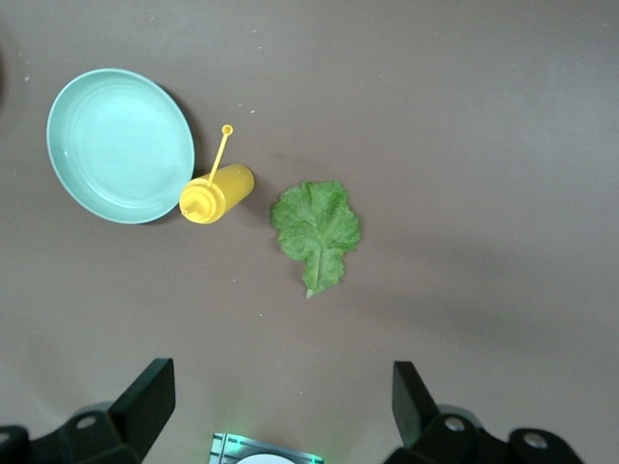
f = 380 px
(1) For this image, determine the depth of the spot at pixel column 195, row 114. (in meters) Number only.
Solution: 0.493
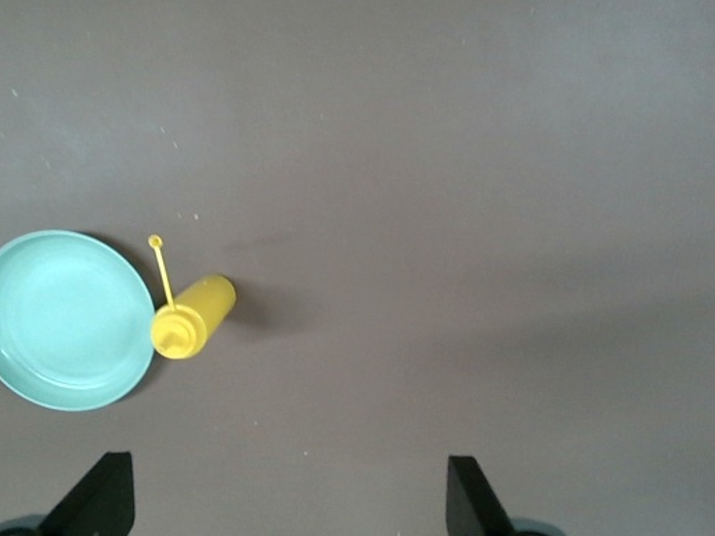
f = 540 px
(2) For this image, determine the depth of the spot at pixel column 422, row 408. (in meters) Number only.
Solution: 0.607
